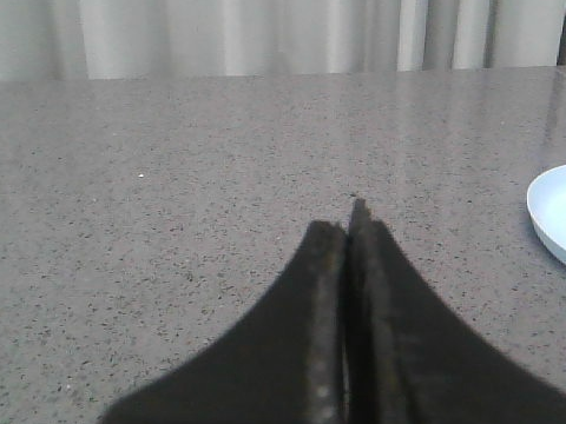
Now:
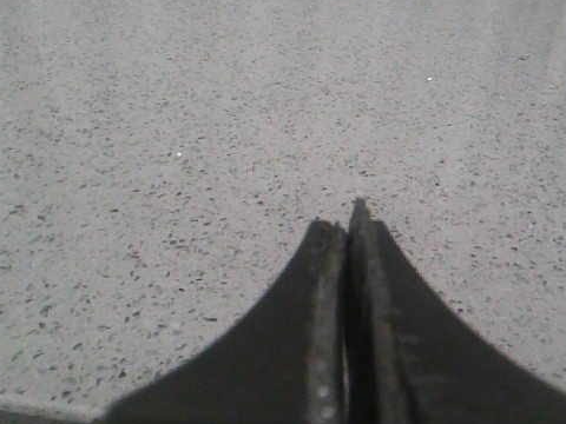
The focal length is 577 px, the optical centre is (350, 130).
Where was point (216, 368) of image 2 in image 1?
on the gripper
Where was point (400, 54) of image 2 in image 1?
[251, 216]
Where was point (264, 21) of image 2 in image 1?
[127, 206]
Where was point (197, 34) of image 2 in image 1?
[66, 239]
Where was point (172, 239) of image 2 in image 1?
out of view
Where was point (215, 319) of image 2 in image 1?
out of view
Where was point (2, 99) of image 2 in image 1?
out of view
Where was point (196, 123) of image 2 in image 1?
[79, 347]
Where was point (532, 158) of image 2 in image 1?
hidden
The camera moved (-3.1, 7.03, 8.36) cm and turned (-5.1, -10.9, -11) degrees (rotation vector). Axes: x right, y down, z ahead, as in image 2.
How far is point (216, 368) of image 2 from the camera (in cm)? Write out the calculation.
Same point in image 1: it moves with the camera, so can't triangulate
Depth ~ 6.6 cm
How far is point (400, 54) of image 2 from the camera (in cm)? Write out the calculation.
Same point in image 1: (251, 216)
Lens distortion: small
Without the rotation = (251, 216) rotated by (5.1, 10.9, 11) degrees = (352, 154)
Parallax in y = 154 - 54 = 100 px
Pixels from centre = 154 - 130 = 24 px
Depth = (focal length * move down - pixels from centre * move ahead) / parallax = (577 * 7.03 - 24 * 8.36) / 100 = (4056.31 - 200.64) / 100 = 3855.67 / 100 = 38.6 cm
